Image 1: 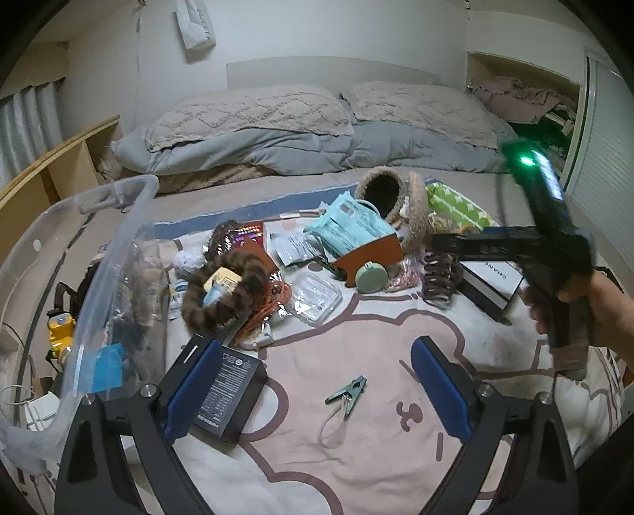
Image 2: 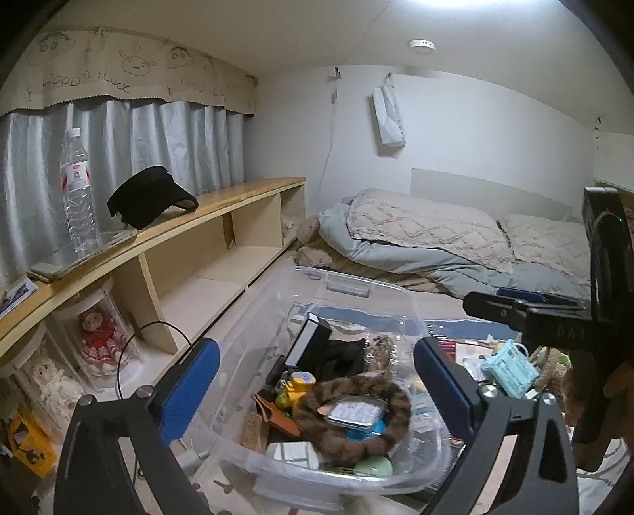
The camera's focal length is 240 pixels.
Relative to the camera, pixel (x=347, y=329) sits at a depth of 0.601 metres.
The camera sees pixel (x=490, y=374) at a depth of 0.413 metres.
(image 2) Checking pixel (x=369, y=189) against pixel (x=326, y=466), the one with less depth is pixel (x=326, y=466).
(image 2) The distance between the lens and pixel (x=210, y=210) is 0.561 metres.
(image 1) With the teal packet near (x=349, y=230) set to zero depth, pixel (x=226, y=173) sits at 0.289 metres.
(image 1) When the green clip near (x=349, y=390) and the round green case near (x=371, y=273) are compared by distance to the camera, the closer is the green clip.
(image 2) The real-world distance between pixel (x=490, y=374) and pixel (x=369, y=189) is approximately 0.979 metres.
